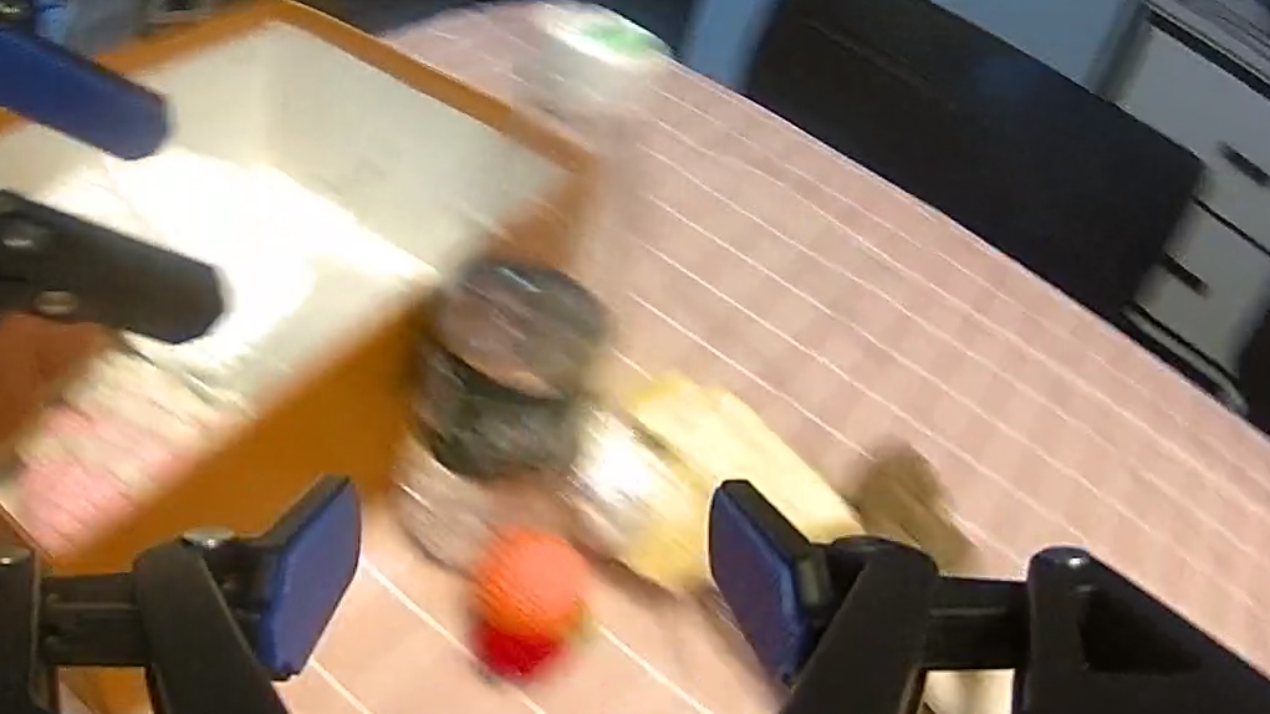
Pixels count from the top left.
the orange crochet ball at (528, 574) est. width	4.0 cm
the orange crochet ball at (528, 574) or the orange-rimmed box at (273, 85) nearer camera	the orange crochet ball
